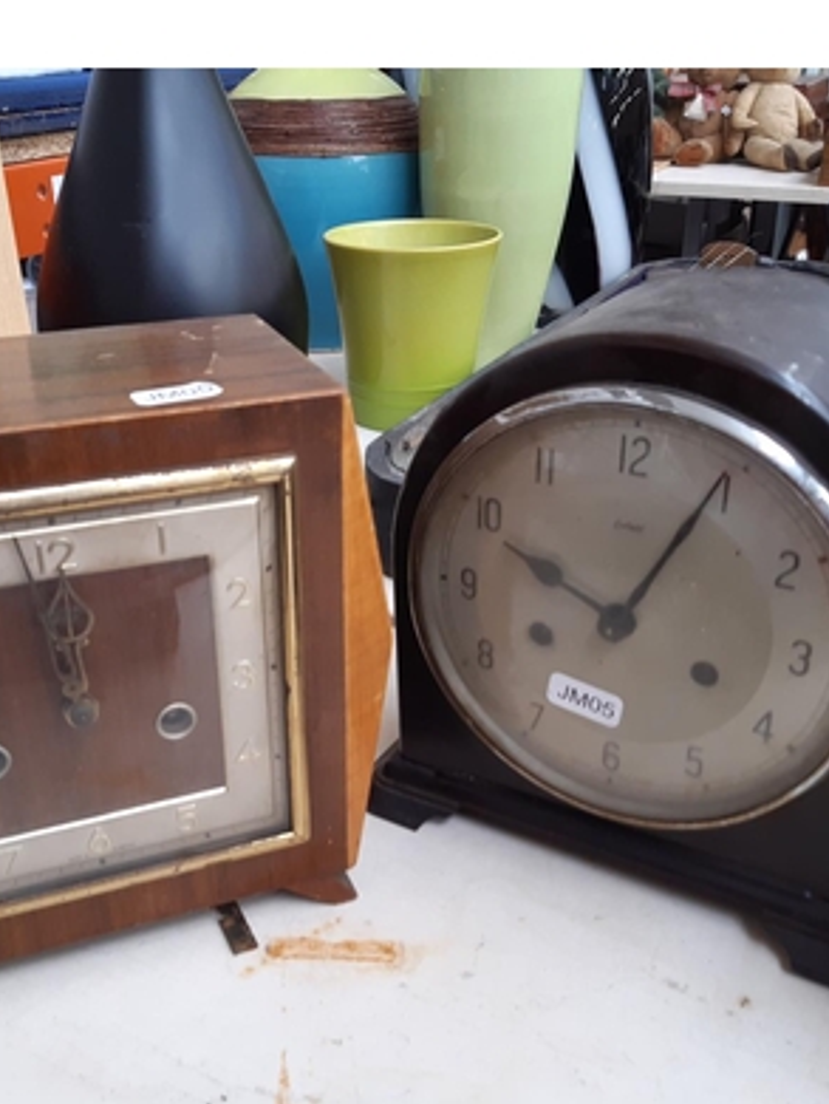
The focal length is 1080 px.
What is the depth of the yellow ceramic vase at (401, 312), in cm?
91.0
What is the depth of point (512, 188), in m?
0.962
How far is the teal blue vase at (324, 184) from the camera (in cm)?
102.3
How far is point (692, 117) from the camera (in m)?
1.521
